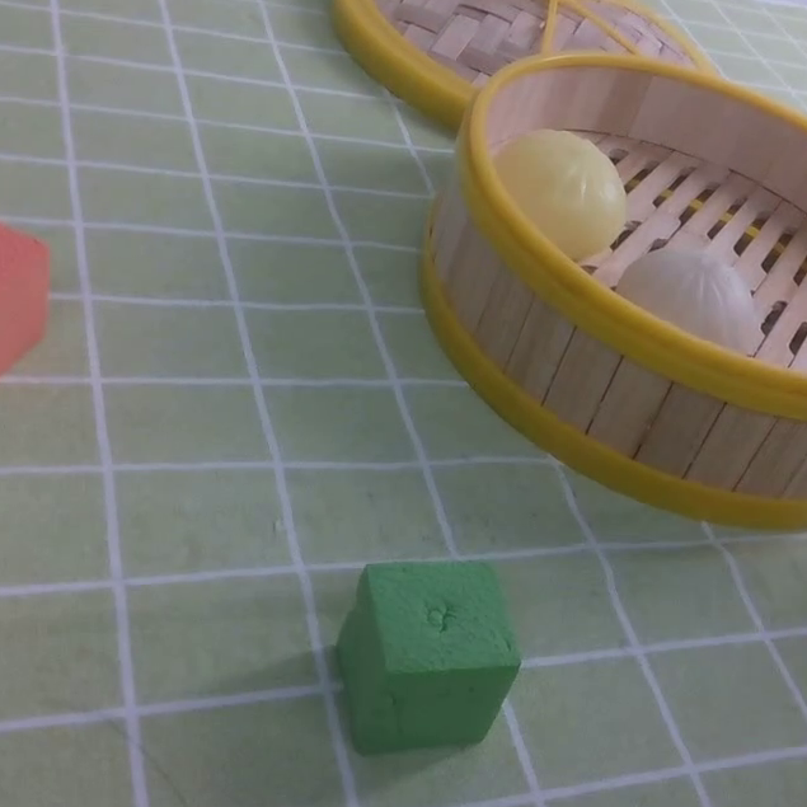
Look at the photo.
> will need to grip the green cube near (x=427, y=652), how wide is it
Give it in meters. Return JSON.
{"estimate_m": 0.047}
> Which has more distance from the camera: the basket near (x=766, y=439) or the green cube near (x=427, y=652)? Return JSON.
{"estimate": "basket"}
